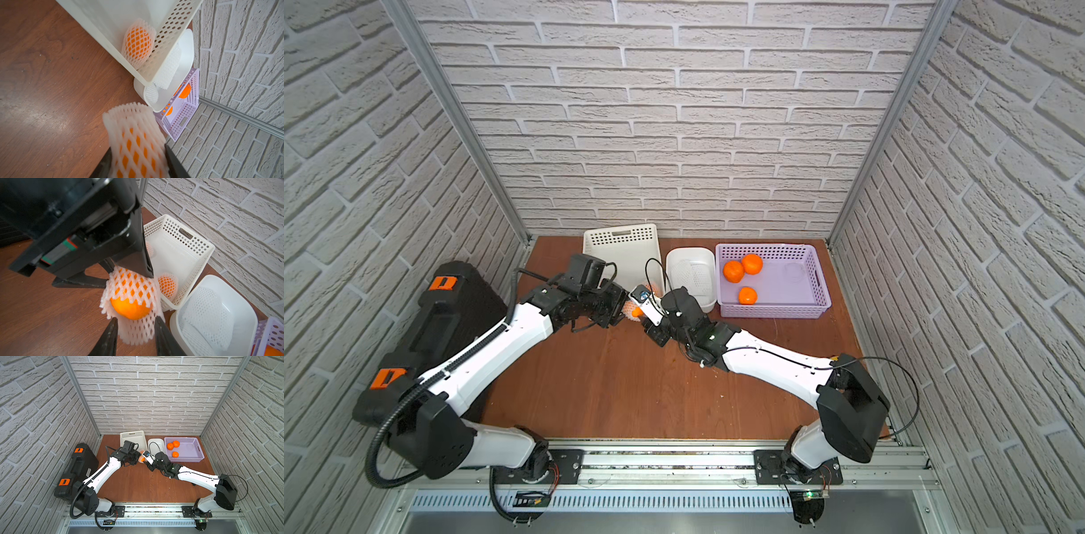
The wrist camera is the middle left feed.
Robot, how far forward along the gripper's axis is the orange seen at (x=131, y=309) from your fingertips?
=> 0.7 centimetres
